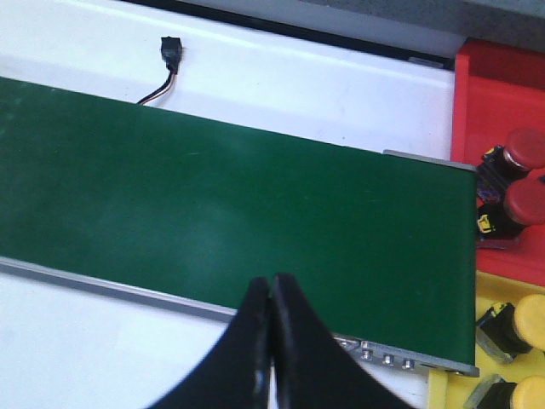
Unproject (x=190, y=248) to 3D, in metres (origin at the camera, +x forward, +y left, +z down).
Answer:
(0.301, 0.057, 0.039)

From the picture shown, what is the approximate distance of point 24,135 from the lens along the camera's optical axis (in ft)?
1.095

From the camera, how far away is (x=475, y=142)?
424mm

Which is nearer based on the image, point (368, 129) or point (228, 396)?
point (228, 396)

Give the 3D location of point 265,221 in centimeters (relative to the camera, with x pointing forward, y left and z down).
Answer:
(31.2, 0.3, 2.0)

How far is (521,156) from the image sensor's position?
0.333m

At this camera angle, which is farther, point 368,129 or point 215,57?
point 215,57

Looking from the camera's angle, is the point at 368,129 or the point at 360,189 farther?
the point at 368,129

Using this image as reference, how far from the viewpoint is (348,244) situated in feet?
1.009

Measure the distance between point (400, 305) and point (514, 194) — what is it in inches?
4.89

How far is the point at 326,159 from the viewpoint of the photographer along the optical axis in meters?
0.335

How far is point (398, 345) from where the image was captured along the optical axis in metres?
0.280

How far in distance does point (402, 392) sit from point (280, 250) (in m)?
0.152

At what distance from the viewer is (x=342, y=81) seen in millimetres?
455

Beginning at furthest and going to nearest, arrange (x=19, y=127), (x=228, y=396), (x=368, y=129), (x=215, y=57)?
(x=215, y=57) > (x=368, y=129) > (x=19, y=127) > (x=228, y=396)

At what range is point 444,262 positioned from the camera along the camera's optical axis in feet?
0.998

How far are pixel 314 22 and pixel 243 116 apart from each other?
0.450 ft

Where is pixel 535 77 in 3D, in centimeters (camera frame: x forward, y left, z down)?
(44.5, -27.9, -12.3)

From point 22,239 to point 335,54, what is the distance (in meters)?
0.354

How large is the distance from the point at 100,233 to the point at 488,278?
0.997 ft

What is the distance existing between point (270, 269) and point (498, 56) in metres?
0.334

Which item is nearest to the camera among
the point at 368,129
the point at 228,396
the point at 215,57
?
the point at 228,396

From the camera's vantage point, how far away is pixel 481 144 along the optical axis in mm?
423
